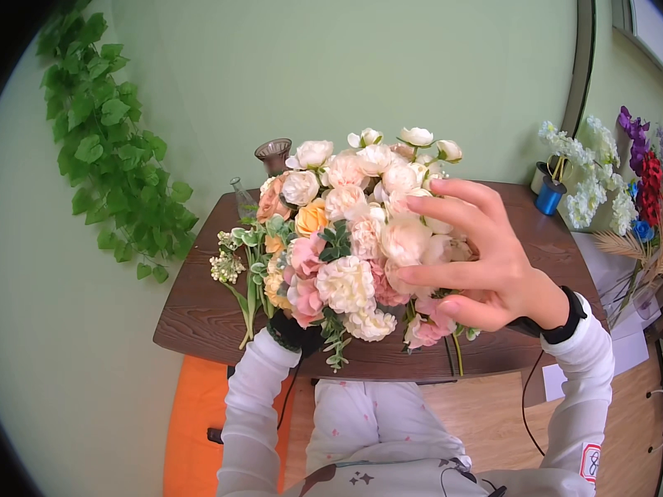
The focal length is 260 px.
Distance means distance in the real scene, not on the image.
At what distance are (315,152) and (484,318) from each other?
8.07 inches

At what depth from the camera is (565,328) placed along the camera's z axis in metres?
0.16

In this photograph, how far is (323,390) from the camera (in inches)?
22.40

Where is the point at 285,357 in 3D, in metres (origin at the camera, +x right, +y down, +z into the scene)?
(-0.067, 0.152, 0.331)

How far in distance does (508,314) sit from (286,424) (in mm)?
1130

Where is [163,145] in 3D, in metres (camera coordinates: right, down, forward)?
(-0.457, -0.280, 0.533)

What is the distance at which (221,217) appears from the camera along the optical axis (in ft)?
2.75

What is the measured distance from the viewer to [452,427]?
2.654 feet

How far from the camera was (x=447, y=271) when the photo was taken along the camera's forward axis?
0.16 m

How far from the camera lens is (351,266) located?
0.607ft

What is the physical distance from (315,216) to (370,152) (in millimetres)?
82

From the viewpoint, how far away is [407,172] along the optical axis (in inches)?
8.97

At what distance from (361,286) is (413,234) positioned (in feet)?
0.18

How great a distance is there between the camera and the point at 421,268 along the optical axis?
0.549 ft

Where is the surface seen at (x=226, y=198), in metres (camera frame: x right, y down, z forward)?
(-0.395, -0.190, 0.890)

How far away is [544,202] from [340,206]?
724 mm

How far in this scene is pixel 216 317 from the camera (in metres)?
0.54
